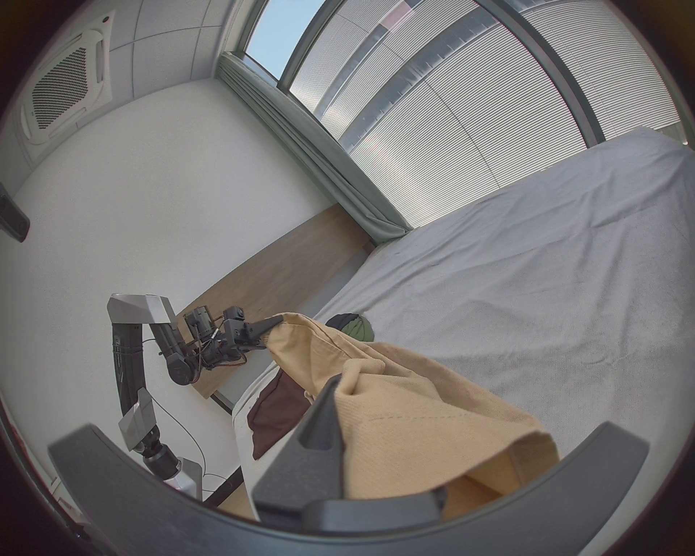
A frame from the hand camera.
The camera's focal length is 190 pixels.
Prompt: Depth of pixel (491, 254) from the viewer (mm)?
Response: 427

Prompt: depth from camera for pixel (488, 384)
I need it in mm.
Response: 203

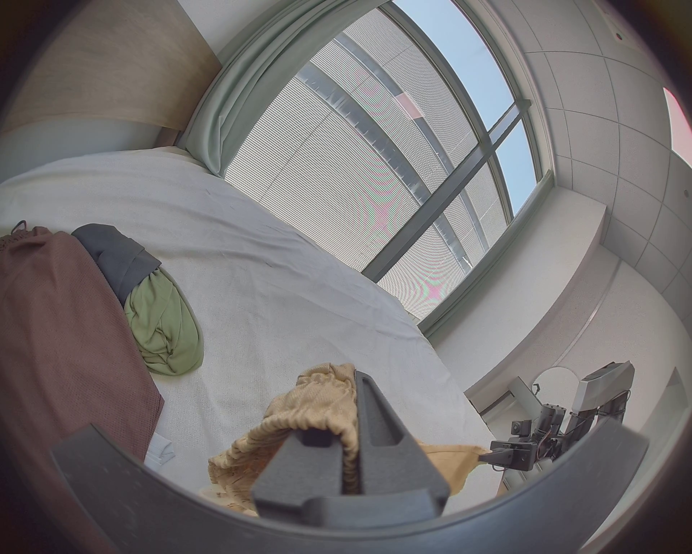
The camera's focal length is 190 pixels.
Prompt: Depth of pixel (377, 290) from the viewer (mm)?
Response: 1381

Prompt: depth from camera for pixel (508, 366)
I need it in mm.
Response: 1712

